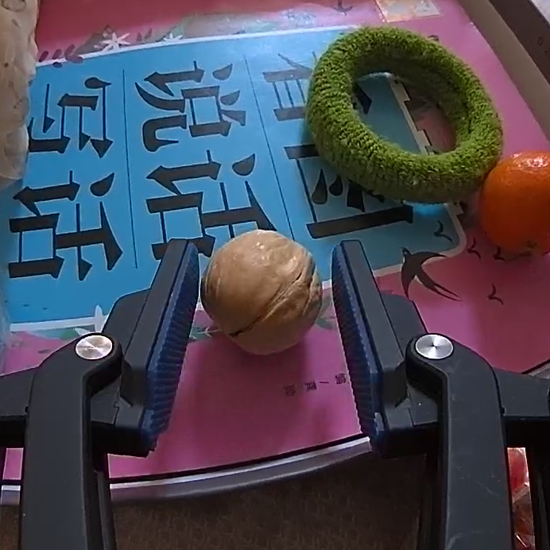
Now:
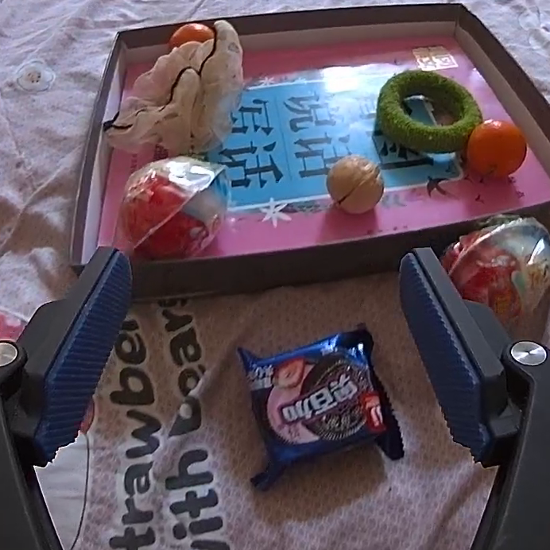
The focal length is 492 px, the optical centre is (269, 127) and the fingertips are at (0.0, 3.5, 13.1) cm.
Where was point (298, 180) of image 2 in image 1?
[149, 266]
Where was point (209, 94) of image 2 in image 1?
out of view
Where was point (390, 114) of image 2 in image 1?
[334, 122]
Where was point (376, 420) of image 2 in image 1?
out of view
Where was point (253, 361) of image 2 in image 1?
out of view
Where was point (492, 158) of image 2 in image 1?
[528, 231]
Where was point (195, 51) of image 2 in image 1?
out of view
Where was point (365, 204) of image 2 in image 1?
[282, 340]
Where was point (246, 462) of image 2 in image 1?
out of view
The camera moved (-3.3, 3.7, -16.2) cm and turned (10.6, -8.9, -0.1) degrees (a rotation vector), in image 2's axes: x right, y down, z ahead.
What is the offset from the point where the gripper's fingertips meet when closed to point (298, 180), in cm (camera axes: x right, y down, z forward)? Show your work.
Same point in image 1: (149, 266)
Lens distortion: small
Without the rotation = (149, 266) rotated by (-10.6, 8.9, 0.1) degrees = (222, 366)
Disparity in y = 366 - 180 = 186 px
Pixels from centre = 366 - 127 = 239 px
Depth = (focal length * move down - pixels from centre * move ahead) / disparity = (492 * 3.7 - 239 * (-16.2)) / 186 = (1820.4 - (-3871.8)) / 186 = 5692.2 / 186 = 30.6 cm
Right of the camera = (x - centre x) * depth / focal length = (298 - 269) * 30.6 / 492 = 1.8 cm
Down from the camera = (y - centre y) * depth / focal length = (180 - 127) * 30.6 / 492 = 3.3 cm
Offset = (right, down, depth) - fingertips = (1.8, 3.3, 30.6) - (0.0, 3.5, 13.1) = (1.8, -0.2, 17.5) cm
Would the fingertips close on that exact spot? no
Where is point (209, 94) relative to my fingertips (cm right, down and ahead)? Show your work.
Same point in image 1: out of view, so can't triangulate
Estimated depth ~ 30.6 cm
Right of the camera = (x - centre x) * depth / focal length = (209 - 269) * 30.6 / 492 = -3.7 cm
Down from the camera = (y - centre y) * depth / focal length = (94 - 127) * 30.6 / 492 = -2.1 cm
Offset = (right, down, depth) - fingertips = (-3.7, -2.1, 30.6) - (0.0, 3.5, 13.1) = (-3.7, -5.6, 17.5) cm
Would the fingertips close on that exact spot? no
